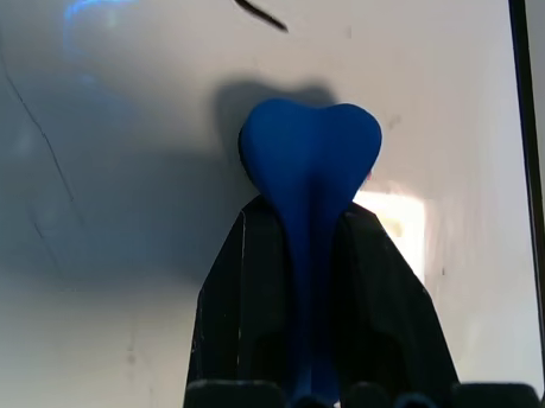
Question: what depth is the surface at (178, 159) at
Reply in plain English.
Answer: The camera is 139 mm from the surface at (178, 159).

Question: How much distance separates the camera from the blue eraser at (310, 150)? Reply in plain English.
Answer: It's 114 mm away.

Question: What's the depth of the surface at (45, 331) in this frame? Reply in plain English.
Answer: Estimated at 140 mm.

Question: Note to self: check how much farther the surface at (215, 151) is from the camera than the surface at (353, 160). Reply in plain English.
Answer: Roughly 26 mm.

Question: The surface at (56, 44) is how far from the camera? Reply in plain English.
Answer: Estimated at 123 mm.

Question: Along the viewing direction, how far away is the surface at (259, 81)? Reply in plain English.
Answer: Close to 139 mm.

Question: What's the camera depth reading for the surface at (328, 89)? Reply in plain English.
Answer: Its depth is about 144 mm.

